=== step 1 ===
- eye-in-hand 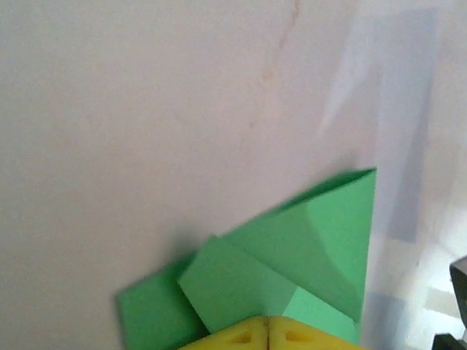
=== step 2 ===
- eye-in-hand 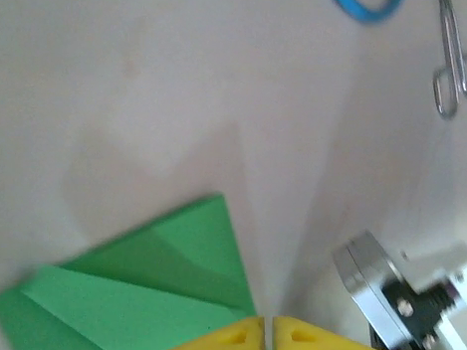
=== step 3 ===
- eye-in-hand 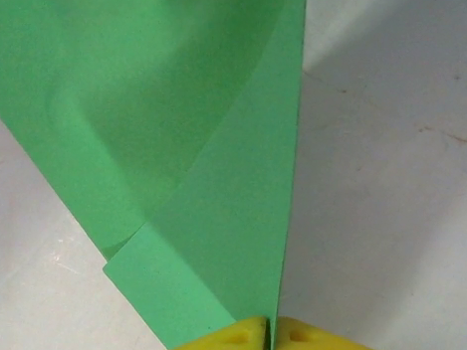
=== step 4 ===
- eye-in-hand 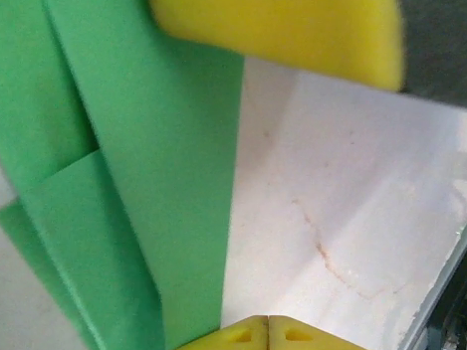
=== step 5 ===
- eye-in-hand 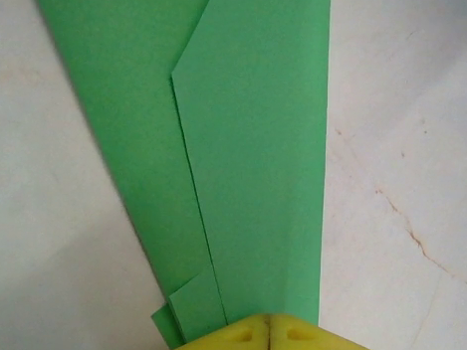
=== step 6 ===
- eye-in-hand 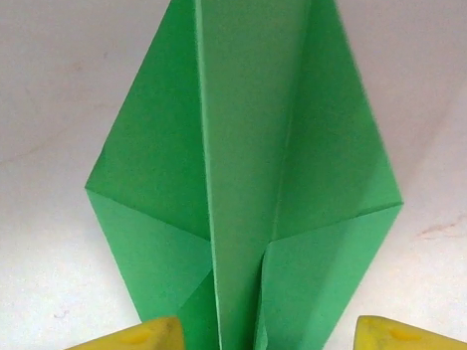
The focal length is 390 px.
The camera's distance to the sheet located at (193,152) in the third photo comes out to 12 cm.
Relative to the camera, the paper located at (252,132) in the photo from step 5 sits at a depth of 9 cm.
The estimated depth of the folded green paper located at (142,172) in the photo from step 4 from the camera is 7 cm.
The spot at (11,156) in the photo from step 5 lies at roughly 6 cm from the camera.
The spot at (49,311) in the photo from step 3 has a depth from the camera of 13 cm.
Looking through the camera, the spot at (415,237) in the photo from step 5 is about 13 cm away.
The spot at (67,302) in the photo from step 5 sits 7 cm from the camera.
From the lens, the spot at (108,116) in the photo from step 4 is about 6 cm away.
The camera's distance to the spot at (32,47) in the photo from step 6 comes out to 15 cm.
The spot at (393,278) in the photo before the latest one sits 12 cm from the camera.
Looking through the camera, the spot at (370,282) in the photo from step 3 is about 10 cm away.
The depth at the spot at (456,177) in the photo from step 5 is 14 cm.
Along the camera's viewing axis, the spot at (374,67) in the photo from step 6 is 15 cm out.
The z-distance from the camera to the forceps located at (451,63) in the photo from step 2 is 36 cm.
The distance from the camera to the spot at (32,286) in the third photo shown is 13 cm.
